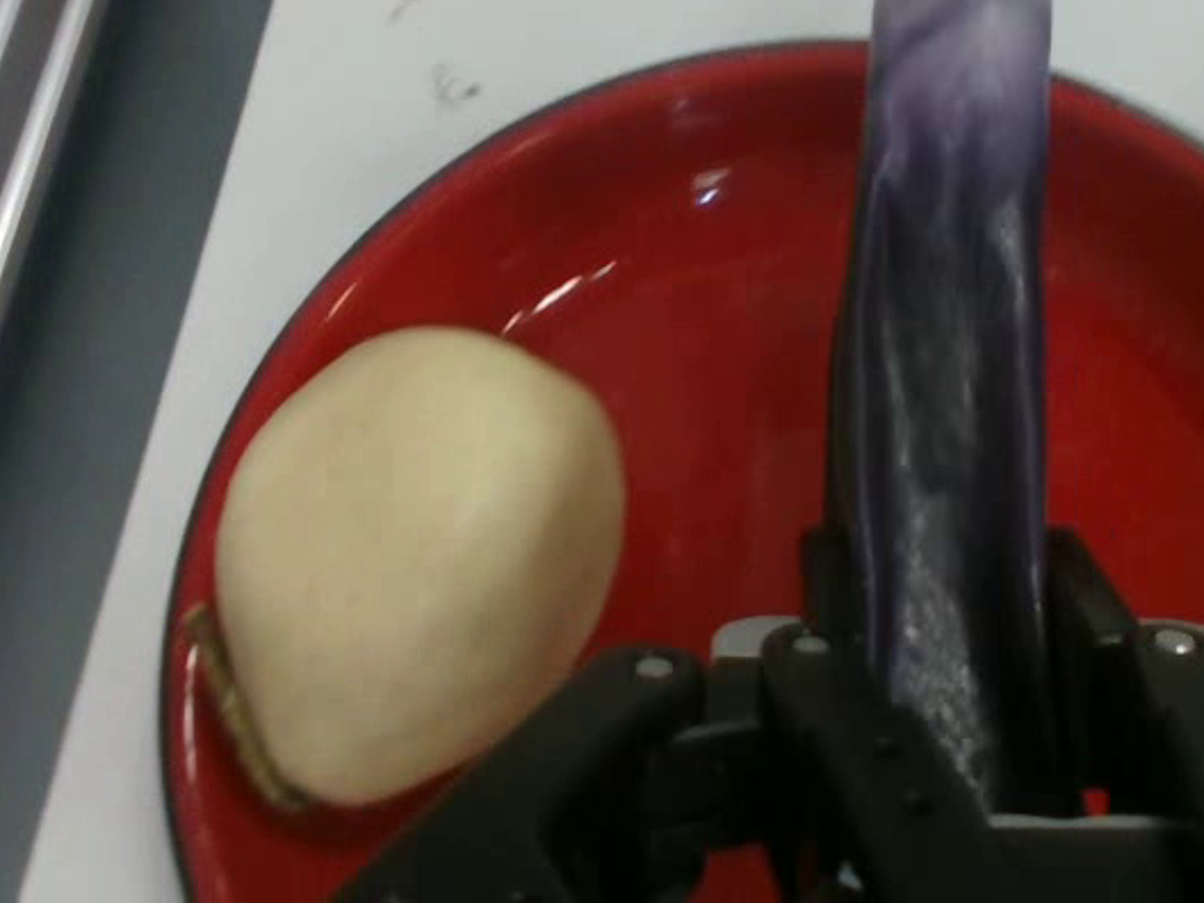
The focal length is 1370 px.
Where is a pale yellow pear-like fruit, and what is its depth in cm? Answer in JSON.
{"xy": [422, 525], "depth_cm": 23.6}
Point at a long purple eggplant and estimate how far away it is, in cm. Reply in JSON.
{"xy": [940, 331], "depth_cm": 17.0}
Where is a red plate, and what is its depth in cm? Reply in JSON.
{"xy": [646, 231], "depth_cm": 31.6}
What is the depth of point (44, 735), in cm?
39.4
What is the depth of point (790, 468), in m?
0.295
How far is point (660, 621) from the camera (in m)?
0.289
